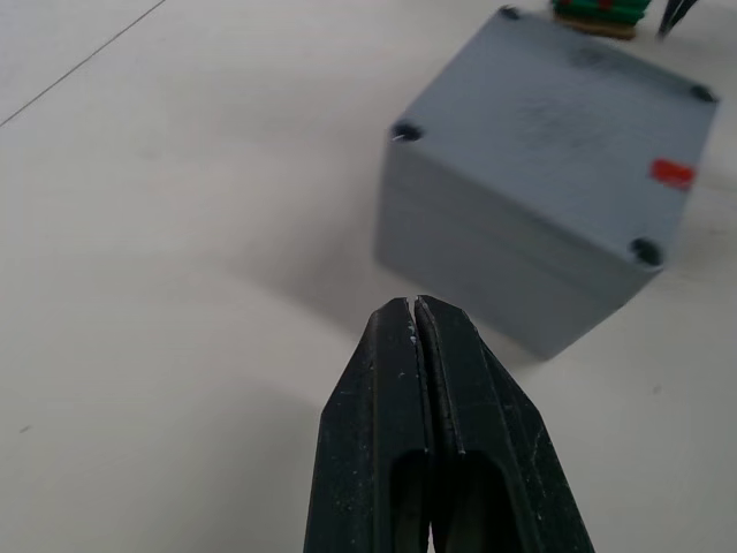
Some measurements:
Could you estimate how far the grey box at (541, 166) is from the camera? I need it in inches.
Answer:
4.3 in.
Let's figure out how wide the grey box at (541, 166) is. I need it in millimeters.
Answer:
69 mm.
